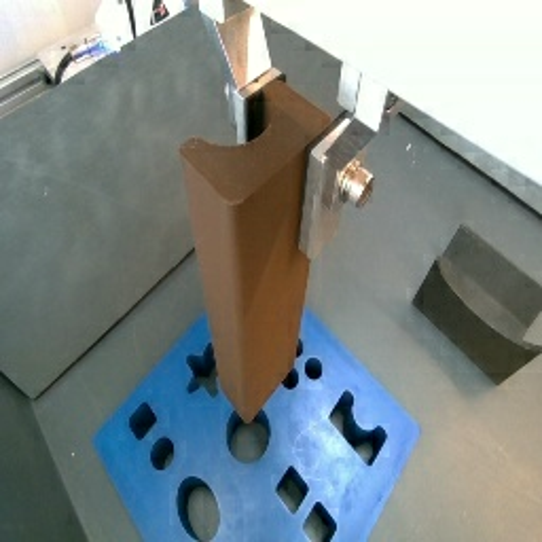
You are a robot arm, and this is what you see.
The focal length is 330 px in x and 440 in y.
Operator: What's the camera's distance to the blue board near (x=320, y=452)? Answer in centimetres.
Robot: 31.2
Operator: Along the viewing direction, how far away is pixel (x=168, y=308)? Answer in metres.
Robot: 0.432
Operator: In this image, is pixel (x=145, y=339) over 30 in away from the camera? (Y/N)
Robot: N
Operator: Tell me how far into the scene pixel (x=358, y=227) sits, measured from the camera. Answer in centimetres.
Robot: 48.4
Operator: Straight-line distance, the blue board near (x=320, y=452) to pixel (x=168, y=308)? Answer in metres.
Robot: 0.234
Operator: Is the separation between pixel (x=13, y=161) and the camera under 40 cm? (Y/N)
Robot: Y
